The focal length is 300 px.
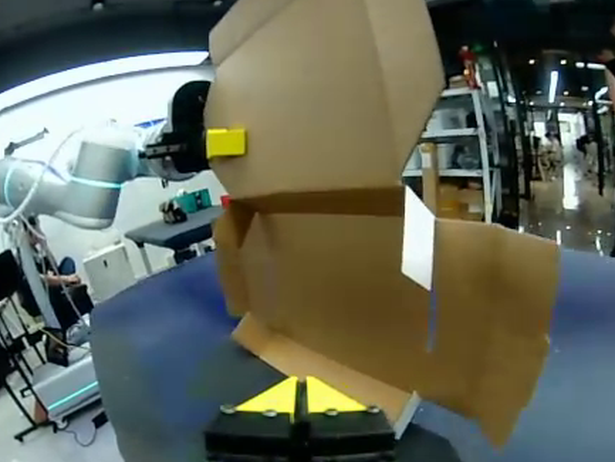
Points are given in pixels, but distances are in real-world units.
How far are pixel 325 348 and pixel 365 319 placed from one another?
0.074 metres

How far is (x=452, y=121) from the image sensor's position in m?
2.404

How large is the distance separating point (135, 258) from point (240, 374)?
9.870 feet

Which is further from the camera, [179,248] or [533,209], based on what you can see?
[533,209]

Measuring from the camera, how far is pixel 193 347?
355mm

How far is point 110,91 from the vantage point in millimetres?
2439

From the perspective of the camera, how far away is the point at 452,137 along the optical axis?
232.8 centimetres

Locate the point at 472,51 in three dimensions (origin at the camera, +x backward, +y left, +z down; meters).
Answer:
(-1.858, -1.352, -1.519)

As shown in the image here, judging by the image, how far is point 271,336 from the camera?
13.45 inches

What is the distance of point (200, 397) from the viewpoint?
25.8cm

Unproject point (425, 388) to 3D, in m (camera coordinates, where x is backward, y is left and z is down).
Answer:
(-0.190, -0.091, 0.116)

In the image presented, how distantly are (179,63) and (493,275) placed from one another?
3.599 meters

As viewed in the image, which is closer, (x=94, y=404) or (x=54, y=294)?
(x=94, y=404)

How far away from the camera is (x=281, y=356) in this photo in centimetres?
30.8

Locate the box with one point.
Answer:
(361, 182)

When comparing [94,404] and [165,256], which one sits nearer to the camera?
[94,404]

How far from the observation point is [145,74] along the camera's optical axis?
2.691 metres

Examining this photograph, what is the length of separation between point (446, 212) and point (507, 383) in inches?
106.91
